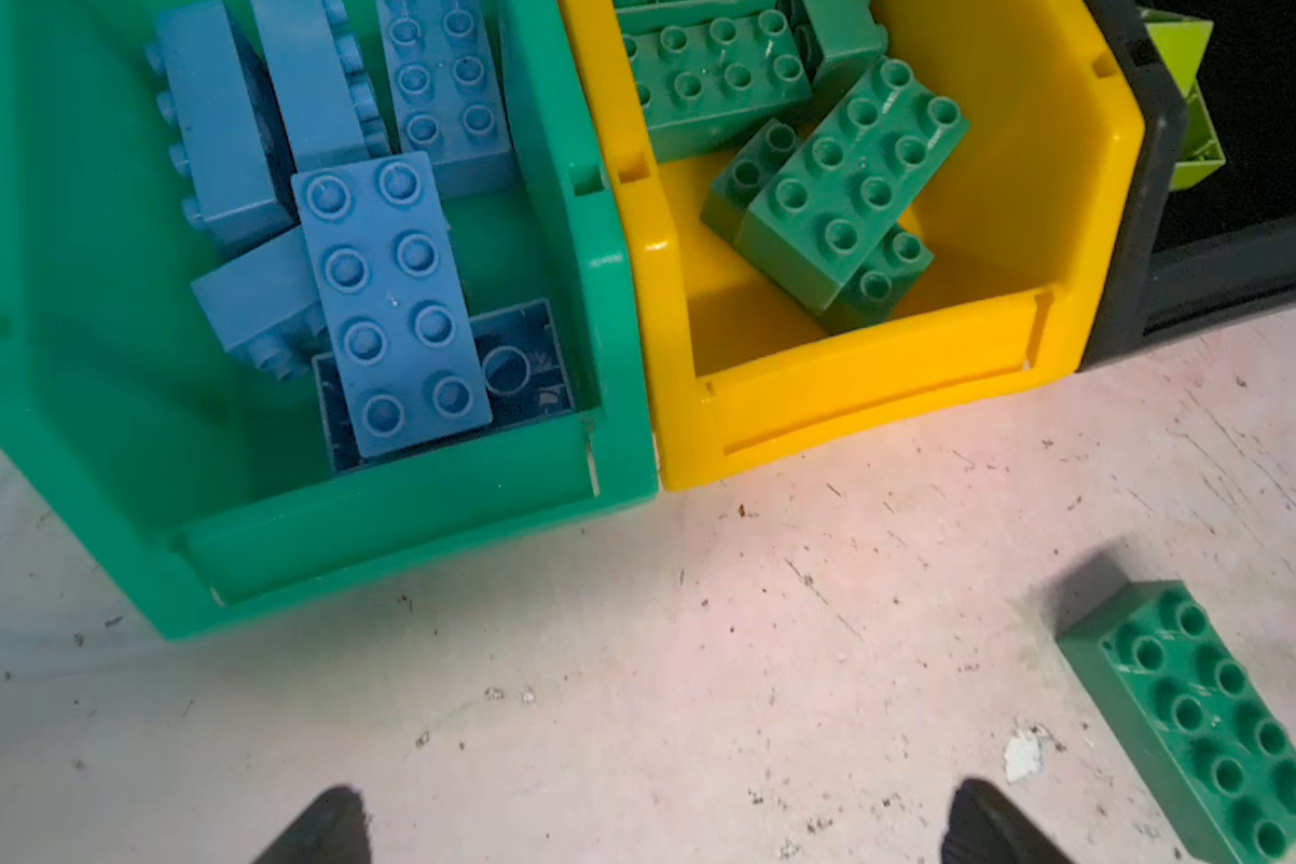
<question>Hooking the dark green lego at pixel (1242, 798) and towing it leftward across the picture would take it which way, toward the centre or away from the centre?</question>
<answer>toward the centre</answer>
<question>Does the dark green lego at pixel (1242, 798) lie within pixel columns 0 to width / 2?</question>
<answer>no</answer>
